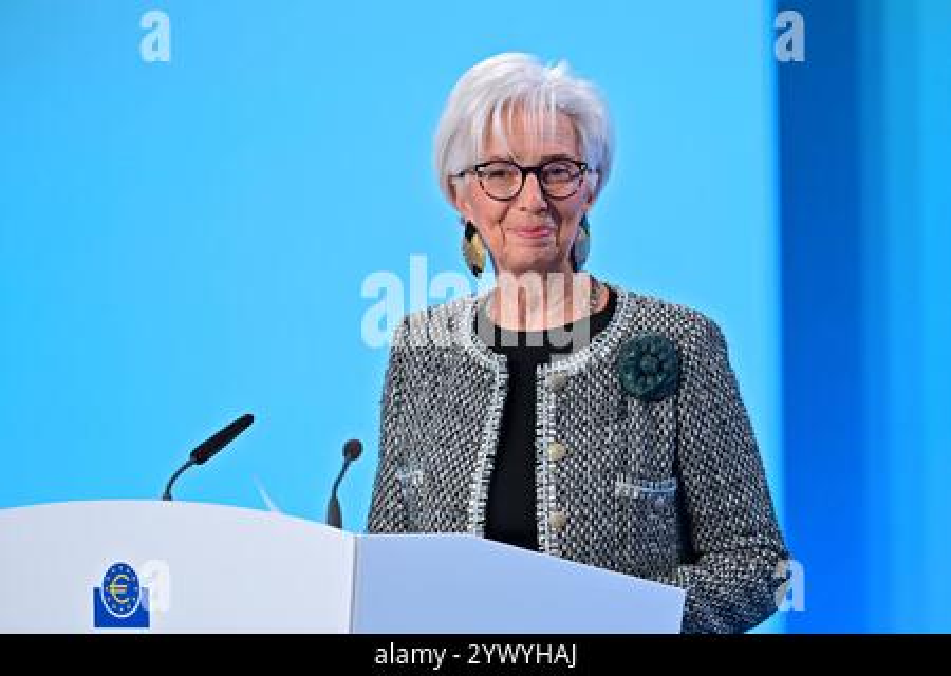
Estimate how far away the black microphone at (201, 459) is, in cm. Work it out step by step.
Edges: (161, 498), (251, 413)
Actual size parallel to the image plane ≈ 15.7 cm
Size in the image = sqrt((251 - 161)^2 + (498 - 413)^2) = 124 px
Focal length ≈ 3200 px
Distance from the camera = focal length * actual size / size in the image = 3200 * 15.7 / 124 = 405.2 cm
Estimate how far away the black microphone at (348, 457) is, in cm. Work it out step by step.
Edges: (355, 438), (331, 526)
Actual size parallel to the image plane ≈ 12.1 cm
Size in the image = sqrt((355 - 331)^2 + (526 - 438)^2) = 91 px
Distance from the camera = focal length * actual size / size in the image = 3200 * 12.1 / 91 = 425.5 cm
